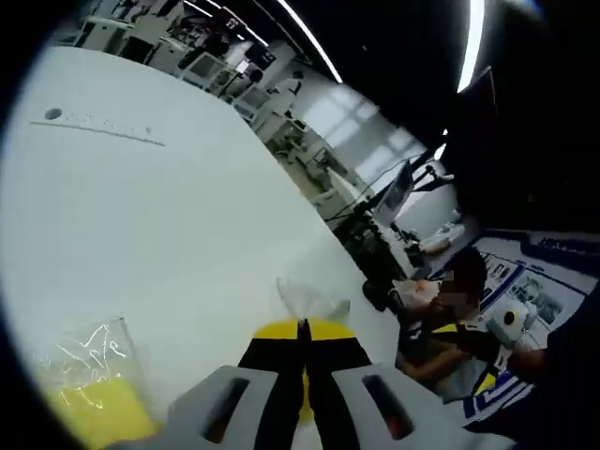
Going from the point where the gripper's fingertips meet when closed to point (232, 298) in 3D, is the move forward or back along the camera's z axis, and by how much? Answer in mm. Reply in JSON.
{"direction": "forward", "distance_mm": 69}

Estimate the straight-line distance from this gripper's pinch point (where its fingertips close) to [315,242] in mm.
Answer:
330

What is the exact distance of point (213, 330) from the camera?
0.150 metres

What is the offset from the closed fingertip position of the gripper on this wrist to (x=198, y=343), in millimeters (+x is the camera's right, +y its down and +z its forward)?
(-88, 51, 6)

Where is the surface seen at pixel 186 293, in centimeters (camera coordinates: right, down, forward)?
(-11.1, 6.5, 15.5)

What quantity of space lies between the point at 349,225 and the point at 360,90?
513.6 cm

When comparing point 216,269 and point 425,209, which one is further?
point 425,209

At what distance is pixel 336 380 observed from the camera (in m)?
0.049

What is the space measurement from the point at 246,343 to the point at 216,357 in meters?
0.038

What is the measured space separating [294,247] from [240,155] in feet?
0.938

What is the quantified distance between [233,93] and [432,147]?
2911mm

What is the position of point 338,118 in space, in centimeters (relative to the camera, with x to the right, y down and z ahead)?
(89.7, -273.0, 451.8)

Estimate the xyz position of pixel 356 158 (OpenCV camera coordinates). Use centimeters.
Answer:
(124.9, -156.7, 440.5)

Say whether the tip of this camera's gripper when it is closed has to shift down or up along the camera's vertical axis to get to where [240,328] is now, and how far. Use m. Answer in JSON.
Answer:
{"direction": "down", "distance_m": 0.054}

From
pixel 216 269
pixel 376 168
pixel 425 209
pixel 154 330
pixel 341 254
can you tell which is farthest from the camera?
pixel 376 168

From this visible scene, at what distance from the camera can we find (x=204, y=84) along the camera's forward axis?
1800mm

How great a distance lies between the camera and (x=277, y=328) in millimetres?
94

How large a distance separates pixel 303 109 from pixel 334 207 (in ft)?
11.488

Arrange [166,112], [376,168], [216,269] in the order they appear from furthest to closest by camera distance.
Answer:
1. [376,168]
2. [166,112]
3. [216,269]

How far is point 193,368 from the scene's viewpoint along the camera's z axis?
10.9cm

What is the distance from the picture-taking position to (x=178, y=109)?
1.238 ft

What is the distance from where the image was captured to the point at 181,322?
0.132m

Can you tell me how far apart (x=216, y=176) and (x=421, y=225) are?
4463 mm

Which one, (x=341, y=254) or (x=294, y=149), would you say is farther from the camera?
(x=294, y=149)

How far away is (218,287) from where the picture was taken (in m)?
0.191

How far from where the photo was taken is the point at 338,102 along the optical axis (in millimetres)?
4489

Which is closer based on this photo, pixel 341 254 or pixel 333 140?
pixel 341 254
